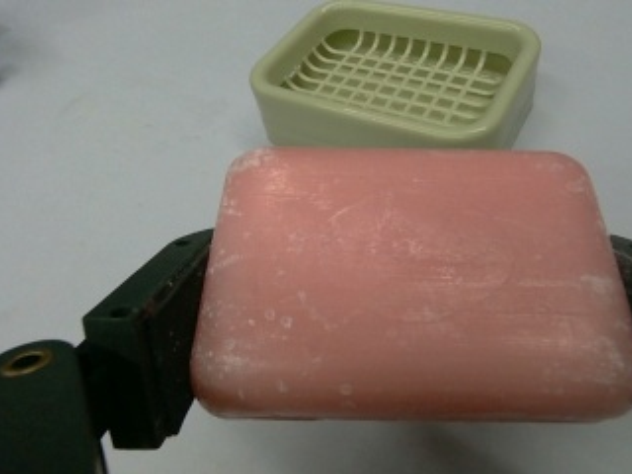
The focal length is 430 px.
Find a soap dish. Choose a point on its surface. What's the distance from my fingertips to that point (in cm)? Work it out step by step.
Where the fingertips would meet: at (400, 261), depth ~ 11.2 cm
Soap dish: at (403, 74), depth ~ 21.3 cm
Forward = object depth - fingertip depth = 21.3 - 11.2 = 10.1 cm
Right of the fingertips ~ 1.0 cm
Down from the fingertips ~ -8.7 cm
Distance = sqrt(forward**2 + right**2 + down**2) = sqrt(10.1**2 + 1.0**2 + (-8.7)**2) = 13.4 cm
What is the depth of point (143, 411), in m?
0.066
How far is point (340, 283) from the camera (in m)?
0.072
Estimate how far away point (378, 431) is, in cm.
13.7
